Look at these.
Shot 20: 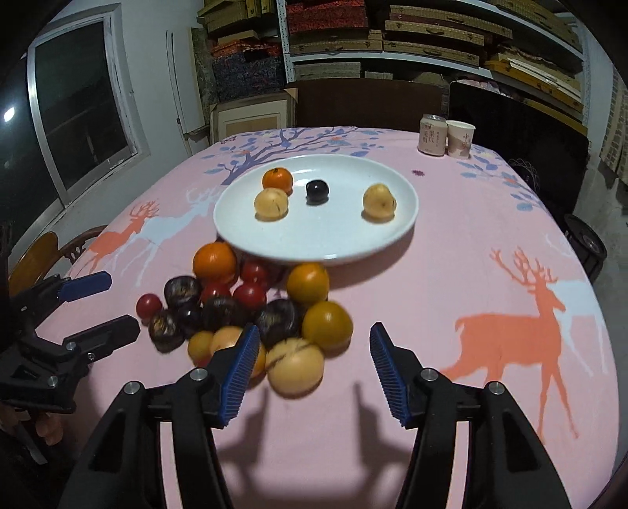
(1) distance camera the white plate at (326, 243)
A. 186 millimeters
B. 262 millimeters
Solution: B
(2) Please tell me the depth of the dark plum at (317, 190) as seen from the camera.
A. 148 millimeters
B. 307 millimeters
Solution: B
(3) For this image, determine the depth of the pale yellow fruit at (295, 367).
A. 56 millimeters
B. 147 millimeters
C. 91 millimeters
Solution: B
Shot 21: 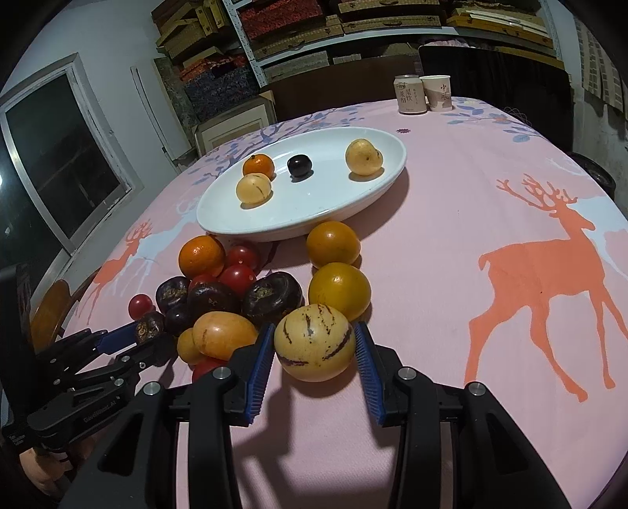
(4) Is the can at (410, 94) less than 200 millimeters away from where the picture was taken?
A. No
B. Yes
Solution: A
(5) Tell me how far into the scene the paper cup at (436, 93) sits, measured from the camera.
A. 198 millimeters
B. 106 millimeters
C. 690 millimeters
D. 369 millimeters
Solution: D
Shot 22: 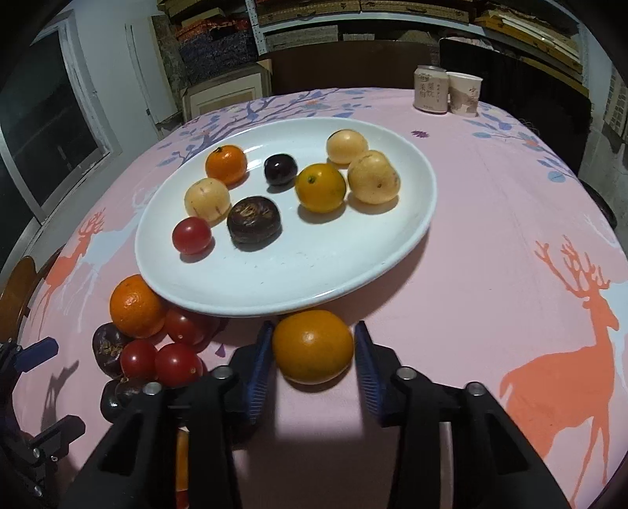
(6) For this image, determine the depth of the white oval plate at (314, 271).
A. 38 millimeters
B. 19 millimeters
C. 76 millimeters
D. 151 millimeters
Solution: D
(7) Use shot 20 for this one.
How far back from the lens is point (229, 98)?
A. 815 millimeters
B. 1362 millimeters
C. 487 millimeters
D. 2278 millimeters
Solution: B
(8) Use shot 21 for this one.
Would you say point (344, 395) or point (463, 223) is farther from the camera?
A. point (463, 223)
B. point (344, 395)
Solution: A
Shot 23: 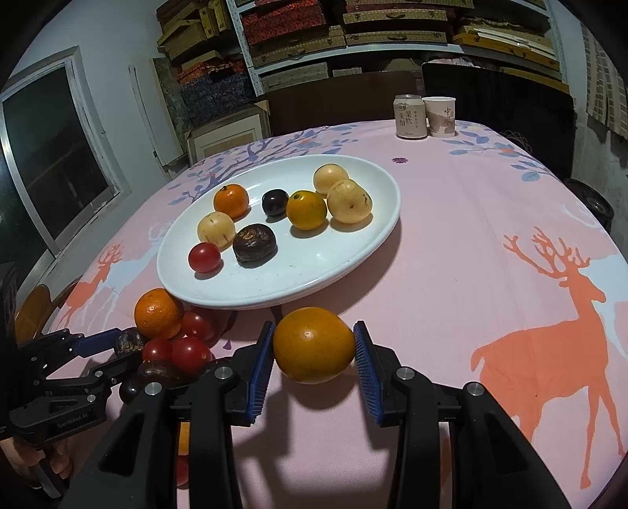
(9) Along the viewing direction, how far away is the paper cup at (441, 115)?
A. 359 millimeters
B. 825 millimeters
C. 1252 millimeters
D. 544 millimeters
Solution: A
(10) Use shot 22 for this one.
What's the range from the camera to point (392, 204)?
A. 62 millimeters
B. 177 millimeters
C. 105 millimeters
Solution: B
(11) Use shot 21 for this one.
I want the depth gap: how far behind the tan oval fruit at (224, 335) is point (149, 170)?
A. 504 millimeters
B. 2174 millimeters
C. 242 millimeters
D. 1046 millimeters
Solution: D
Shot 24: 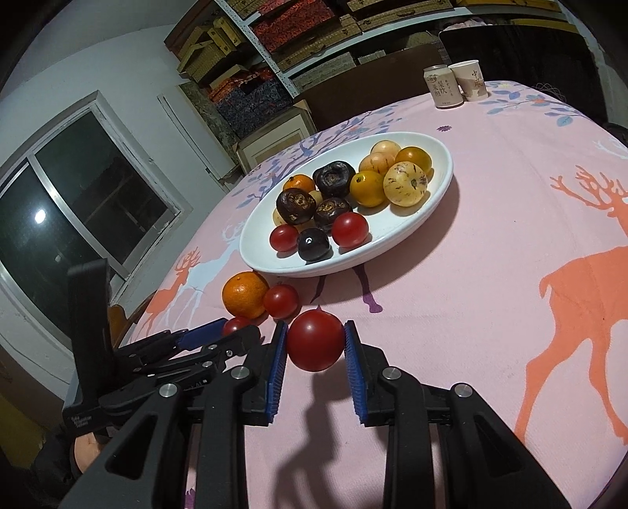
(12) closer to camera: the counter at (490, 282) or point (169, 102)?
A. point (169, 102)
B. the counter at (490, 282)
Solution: B
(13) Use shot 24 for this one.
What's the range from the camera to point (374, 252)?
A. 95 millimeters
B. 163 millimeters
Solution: B
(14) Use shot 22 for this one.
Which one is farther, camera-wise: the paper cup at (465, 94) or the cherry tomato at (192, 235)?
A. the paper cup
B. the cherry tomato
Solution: A
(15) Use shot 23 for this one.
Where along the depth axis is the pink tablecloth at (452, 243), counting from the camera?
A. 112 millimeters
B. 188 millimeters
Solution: B
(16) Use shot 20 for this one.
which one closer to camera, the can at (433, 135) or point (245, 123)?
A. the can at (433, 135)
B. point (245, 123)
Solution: A
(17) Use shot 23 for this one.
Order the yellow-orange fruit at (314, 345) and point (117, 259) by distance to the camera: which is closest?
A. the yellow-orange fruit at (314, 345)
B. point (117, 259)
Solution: A
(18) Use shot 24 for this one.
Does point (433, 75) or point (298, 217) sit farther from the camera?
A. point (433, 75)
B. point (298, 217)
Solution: A
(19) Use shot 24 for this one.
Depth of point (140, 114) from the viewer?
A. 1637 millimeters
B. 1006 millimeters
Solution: B
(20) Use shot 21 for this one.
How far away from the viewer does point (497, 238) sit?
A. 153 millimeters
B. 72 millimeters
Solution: A
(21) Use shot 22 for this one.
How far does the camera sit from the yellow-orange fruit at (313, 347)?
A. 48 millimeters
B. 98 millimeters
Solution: B
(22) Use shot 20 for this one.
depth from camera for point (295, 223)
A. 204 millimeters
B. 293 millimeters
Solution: B
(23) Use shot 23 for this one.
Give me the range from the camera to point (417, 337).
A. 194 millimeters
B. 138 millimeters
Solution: B
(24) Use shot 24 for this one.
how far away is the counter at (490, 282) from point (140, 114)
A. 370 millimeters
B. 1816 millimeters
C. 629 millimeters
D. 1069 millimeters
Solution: B
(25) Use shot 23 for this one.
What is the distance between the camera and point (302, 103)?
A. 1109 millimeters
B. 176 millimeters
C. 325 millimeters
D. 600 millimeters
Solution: A
